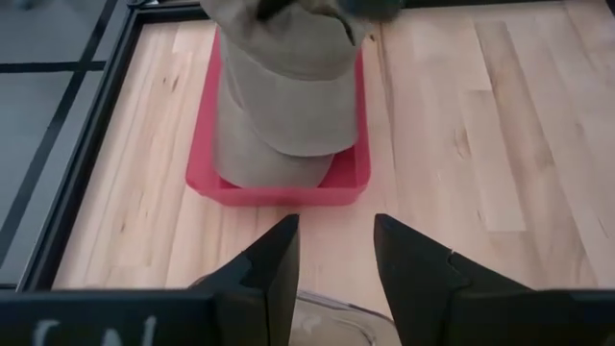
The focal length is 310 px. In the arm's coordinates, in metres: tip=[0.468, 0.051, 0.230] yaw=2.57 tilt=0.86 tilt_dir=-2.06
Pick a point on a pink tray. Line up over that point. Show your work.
Pink tray: pixel (349, 163)
Where the gripper would land: (344, 308)
Error right in the image: about 0.016 m
Error up in the image: about 0.159 m
Image right, in the arm's axes = (cos(yaw), sin(yaw)) = (cos(2.57), sin(2.57)) = (-0.841, 0.541)
Image up, in the arm's axes = (-sin(yaw), cos(yaw)) = (-0.541, -0.841)
Move = error right * image right + error up * image up = 0.016 * (-0.841, 0.541) + 0.159 * (-0.541, -0.841) = (-0.099, -0.125) m
Goal = tip + move = (0.468, 0.051) + (-0.099, -0.125) = (0.369, -0.074) m
Distance to move = sqrt((-0.099)^2 + (-0.125)^2) = 0.159 m
Lined up to begin with (within 0.02 m)? 0.159 >= 0.02, so no
